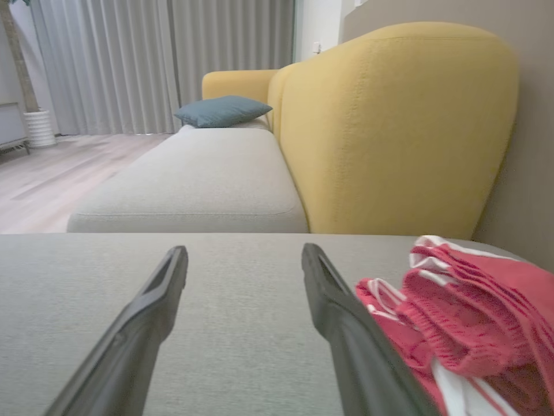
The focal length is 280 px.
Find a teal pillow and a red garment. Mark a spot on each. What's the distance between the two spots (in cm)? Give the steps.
Teal pillow: at (228, 110), depth ≈ 163.8 cm
Red garment: at (515, 331), depth ≈ 16.0 cm
Gap across the image ≈ 79.0 cm
Depth gap = 163.8 − 16.0 = 147.8 cm
Distance = √(gap across the image² + depth gap²) = √(79.0² + 147.8²) = 167.6 cm
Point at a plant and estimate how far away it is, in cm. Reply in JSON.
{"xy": [10, 36], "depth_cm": 268.8}
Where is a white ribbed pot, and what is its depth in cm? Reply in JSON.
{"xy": [41, 136], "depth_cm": 298.0}
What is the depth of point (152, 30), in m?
3.193
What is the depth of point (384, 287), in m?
0.262
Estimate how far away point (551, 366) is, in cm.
14.1
